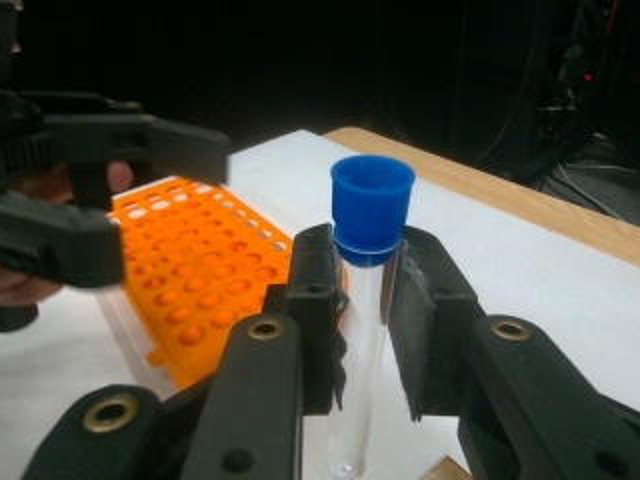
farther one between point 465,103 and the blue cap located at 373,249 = Point 465,103
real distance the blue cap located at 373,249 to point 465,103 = 1.6 meters
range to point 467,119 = 1.6 meters
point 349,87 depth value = 1.6 meters
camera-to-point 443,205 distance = 0.5 meters
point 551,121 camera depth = 1.7 meters
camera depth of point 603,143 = 1.9 meters
